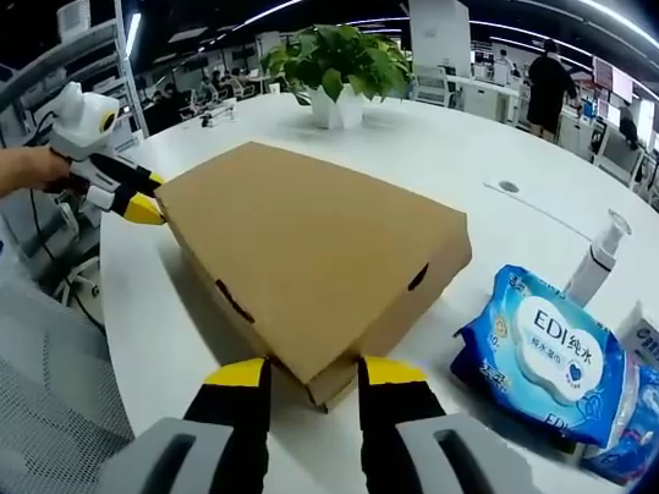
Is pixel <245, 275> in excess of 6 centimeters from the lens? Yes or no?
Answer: yes
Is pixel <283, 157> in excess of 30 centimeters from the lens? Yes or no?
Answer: no
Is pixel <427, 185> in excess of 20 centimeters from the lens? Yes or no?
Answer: yes
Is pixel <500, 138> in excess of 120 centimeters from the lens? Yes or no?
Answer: no
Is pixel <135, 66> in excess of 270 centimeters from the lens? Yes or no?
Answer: yes
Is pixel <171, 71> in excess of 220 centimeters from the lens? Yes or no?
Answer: yes
